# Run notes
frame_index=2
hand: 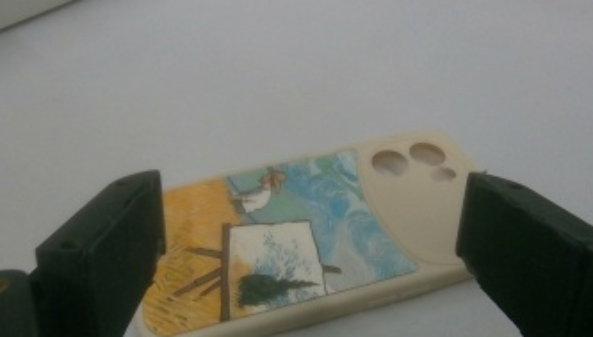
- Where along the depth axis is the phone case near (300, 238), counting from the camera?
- 170 mm
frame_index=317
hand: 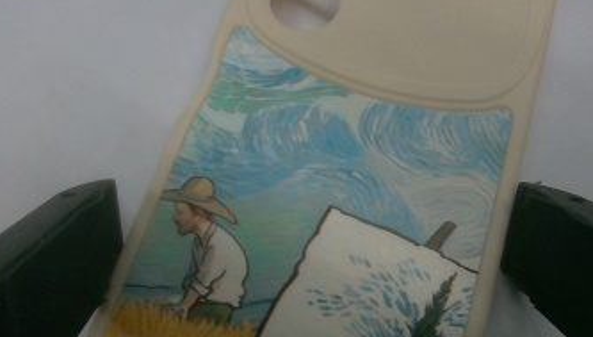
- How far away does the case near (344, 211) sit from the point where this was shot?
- 92 mm
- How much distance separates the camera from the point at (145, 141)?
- 107 mm
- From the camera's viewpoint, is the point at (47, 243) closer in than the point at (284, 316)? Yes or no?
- yes
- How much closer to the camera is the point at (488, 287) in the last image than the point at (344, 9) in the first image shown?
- 240 mm
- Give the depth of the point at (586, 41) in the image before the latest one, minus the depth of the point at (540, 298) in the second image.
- 212 mm
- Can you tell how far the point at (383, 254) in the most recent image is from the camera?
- 90 mm
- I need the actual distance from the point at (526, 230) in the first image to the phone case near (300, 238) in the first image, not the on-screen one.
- 102 mm
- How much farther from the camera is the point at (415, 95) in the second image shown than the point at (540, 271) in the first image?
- 23 mm
